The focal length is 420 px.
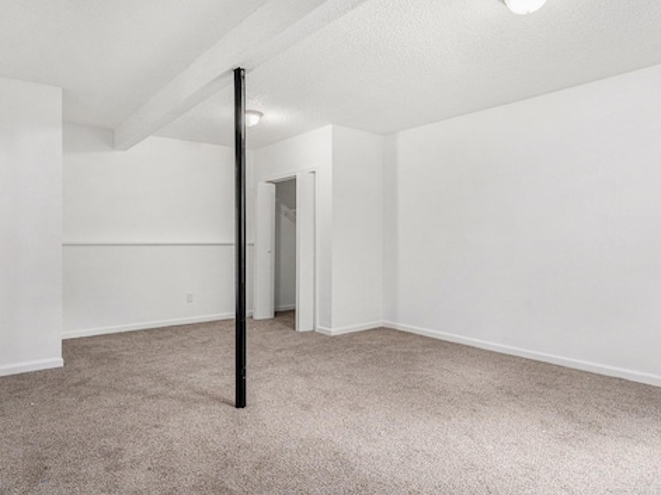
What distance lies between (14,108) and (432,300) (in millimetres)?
4362

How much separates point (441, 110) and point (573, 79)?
1.15 metres

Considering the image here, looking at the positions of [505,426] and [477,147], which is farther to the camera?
[477,147]

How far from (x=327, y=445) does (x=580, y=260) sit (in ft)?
9.00

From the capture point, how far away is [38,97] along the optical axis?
3299mm

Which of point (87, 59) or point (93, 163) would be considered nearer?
point (87, 59)

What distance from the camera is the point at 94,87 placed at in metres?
3.48

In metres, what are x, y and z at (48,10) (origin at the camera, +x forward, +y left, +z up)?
(2.30, 1.64, 1.37)

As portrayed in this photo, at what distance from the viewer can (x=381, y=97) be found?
388cm

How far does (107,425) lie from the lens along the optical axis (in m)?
2.36

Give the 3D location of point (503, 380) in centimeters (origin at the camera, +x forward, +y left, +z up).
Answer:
(338, -132, -102)

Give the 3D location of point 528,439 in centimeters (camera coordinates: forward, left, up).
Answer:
(240, -106, -104)

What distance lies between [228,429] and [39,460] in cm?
92

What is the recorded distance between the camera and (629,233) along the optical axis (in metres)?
3.47

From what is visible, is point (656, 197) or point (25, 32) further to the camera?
point (656, 197)

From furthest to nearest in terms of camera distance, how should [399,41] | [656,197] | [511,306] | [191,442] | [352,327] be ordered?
[352,327]
[511,306]
[656,197]
[399,41]
[191,442]

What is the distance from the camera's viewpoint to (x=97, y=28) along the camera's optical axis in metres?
2.52

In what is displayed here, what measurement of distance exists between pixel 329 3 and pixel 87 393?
2884mm

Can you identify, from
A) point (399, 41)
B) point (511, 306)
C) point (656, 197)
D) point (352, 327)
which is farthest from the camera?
point (352, 327)

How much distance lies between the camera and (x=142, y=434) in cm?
227

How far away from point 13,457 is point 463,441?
2301 mm

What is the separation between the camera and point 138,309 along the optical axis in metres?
4.92

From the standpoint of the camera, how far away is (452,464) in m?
2.09
